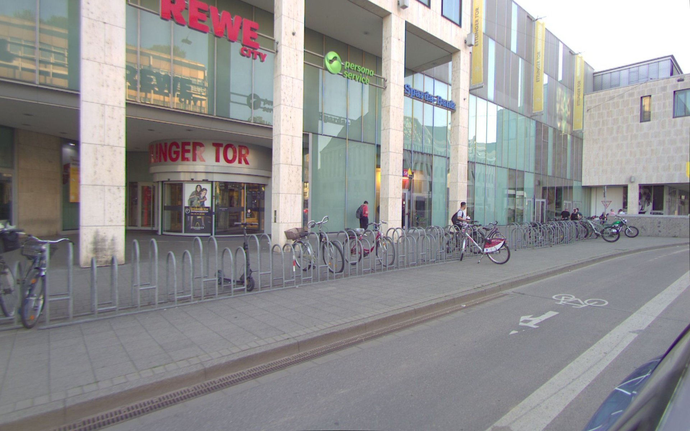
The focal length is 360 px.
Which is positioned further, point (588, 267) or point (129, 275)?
point (588, 267)

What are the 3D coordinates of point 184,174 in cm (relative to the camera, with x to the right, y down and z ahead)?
(-680, -155, 1560)

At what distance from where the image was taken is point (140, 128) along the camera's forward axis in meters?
13.8

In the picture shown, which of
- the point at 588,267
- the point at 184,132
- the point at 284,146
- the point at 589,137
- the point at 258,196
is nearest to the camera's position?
the point at 588,267

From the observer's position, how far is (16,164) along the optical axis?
45.7 feet

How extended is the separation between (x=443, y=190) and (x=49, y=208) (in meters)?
20.3

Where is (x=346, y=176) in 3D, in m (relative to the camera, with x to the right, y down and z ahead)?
(0.30, -1.63, 17.35)

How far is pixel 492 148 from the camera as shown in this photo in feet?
86.6

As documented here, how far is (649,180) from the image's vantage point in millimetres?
35210

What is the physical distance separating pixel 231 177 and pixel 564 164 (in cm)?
3968

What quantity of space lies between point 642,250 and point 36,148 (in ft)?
78.9

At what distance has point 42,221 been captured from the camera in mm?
14921

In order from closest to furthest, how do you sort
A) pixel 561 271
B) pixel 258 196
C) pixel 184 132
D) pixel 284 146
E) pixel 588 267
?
pixel 561 271
pixel 588 267
pixel 284 146
pixel 184 132
pixel 258 196

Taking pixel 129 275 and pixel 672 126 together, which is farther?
pixel 672 126

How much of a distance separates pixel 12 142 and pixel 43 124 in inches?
78.4

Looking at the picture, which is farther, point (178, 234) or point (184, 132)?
point (178, 234)

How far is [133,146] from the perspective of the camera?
18108 mm

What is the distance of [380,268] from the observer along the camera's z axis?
867cm

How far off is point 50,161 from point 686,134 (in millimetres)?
48341

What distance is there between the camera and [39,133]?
14727mm

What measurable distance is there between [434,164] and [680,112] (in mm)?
29574

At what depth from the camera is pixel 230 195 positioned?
1988 cm

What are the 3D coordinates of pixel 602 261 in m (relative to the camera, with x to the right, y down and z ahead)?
(7.52, 1.39, 10.24)
